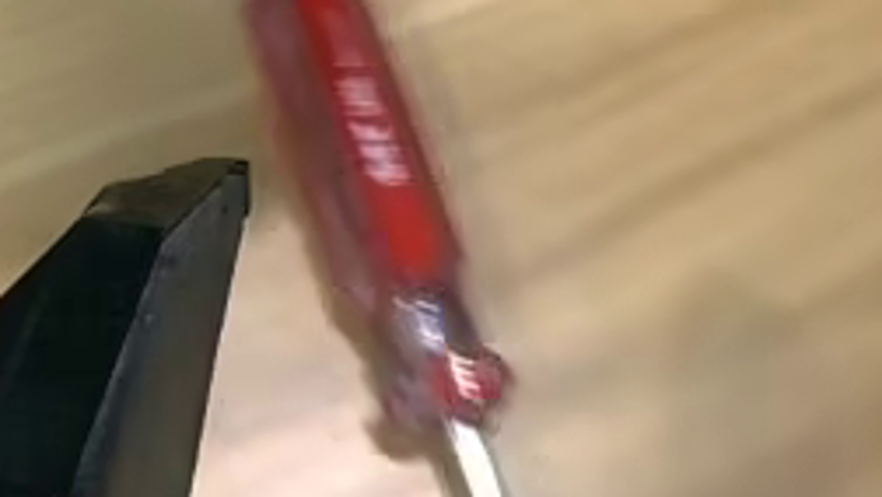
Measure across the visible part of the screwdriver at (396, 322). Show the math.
True span ≈ 2.2 cm
Opposite edges: (350, 339), (466, 297)
Span in the image = √((466 − 350)² + (339 − 297)²) = 123 px
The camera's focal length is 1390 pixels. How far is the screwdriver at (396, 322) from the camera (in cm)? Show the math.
Distance from the camera = focal length × true span ÷ span in the image = 1390 × 2.2 ÷ 123 = 24.9 cm
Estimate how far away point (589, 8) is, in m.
0.27
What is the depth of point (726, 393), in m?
0.24
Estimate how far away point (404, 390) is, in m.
0.23
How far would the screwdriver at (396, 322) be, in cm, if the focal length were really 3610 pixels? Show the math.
Distance from the camera = focal length × true span ÷ span in the image = 3610 × 2.2 ÷ 123 = 64.6 cm
